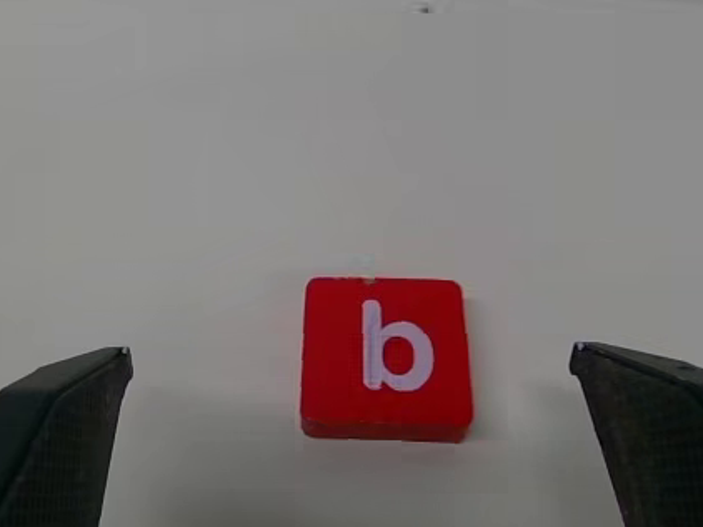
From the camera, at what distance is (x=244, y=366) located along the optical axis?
0.420ft

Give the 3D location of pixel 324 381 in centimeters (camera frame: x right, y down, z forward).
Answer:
(-0.5, 2.1, 11.5)

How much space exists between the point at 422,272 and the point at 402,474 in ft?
0.147

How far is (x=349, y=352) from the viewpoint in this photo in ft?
0.386

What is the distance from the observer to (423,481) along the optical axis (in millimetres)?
117

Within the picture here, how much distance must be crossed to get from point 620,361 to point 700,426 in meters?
0.019

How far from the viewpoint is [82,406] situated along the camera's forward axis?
0.077 m

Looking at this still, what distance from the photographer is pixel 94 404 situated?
0.081 metres

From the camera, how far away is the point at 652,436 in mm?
84

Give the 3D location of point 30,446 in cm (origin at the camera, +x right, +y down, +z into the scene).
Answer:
(-3.2, 1.8, 6.3)

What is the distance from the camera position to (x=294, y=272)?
142 millimetres

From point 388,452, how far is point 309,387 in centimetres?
2.0

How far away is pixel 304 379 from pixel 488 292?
4.8cm

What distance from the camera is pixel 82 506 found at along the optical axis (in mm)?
75

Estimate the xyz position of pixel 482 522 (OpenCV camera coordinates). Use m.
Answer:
(0.023, 0.045, 0.113)

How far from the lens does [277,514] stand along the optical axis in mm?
109
